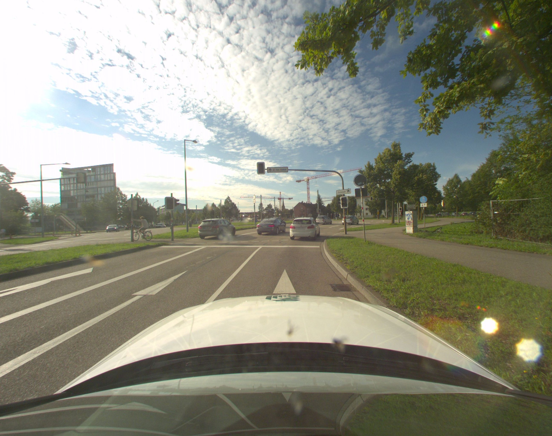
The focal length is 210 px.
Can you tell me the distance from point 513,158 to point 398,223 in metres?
17.9

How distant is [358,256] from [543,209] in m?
7.77

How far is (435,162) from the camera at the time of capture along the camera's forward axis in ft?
102

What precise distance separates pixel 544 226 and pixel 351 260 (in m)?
8.13

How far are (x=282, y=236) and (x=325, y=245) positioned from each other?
6.63 m

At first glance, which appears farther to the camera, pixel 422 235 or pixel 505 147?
pixel 422 235

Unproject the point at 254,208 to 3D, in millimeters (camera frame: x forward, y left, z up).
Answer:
(32473, 3962, 1346)

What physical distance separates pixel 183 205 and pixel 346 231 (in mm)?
15891

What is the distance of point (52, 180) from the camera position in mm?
17942

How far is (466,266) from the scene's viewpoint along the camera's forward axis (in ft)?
16.6

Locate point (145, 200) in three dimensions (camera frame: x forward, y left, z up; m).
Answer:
(73.41, 47.59, 5.69)

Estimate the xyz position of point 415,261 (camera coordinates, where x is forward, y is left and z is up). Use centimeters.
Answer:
(582, -382, -125)

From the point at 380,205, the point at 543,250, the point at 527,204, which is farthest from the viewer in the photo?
the point at 380,205

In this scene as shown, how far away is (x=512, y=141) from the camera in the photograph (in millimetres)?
5269

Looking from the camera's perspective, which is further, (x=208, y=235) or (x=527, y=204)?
(x=208, y=235)

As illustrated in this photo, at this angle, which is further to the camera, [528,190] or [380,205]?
[380,205]

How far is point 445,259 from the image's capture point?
6107 millimetres

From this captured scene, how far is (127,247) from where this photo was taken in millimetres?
10806

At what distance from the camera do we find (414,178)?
2302 cm

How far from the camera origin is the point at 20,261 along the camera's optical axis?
23.8 feet

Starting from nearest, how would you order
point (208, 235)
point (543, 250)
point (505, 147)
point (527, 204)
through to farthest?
1. point (505, 147)
2. point (543, 250)
3. point (527, 204)
4. point (208, 235)

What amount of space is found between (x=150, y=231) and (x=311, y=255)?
13368mm

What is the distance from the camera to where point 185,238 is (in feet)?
56.8
